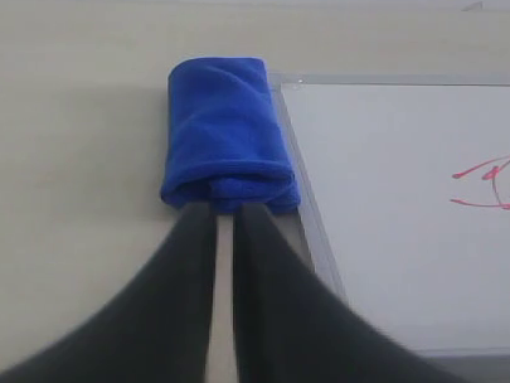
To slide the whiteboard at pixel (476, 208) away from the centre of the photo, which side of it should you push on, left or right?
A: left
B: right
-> A
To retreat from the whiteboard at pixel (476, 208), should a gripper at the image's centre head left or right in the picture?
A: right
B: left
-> B
